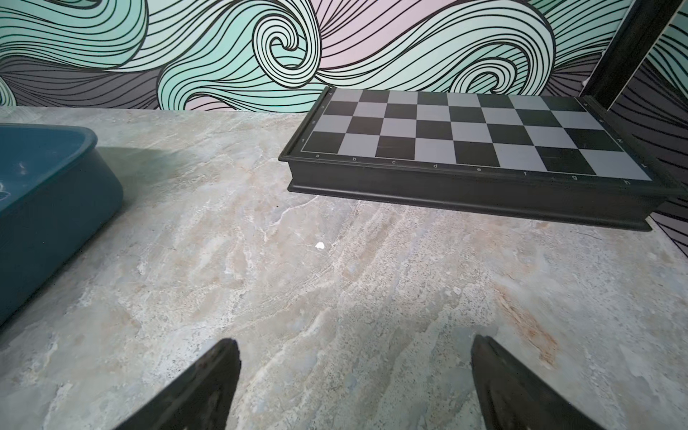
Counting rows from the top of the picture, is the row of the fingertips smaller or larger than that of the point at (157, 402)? smaller
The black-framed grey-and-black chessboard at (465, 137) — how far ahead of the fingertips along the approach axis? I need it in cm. about 21.1 cm
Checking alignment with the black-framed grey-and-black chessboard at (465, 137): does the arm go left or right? right
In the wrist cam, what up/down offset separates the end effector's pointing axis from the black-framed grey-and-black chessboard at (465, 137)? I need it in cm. up: 3.9 cm
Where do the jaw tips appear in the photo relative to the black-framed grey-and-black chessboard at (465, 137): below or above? below
